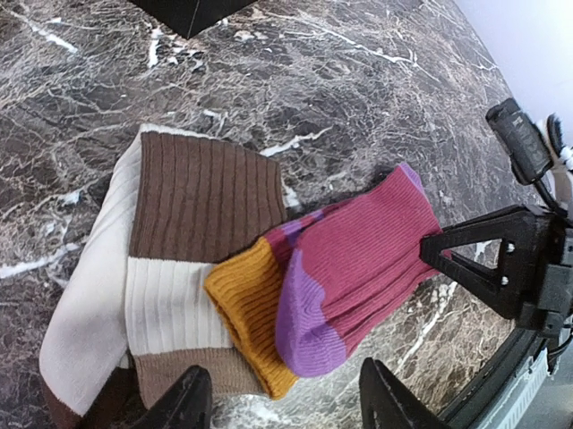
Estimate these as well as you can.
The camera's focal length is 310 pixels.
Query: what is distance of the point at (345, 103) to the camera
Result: About 23.0 cm
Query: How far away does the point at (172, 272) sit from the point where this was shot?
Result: About 13.1 cm
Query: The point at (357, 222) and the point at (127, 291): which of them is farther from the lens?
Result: The point at (357, 222)
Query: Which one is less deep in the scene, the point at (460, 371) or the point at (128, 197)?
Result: The point at (128, 197)
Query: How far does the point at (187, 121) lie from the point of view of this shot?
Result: About 17.0 cm
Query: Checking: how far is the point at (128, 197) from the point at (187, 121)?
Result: About 6.2 cm
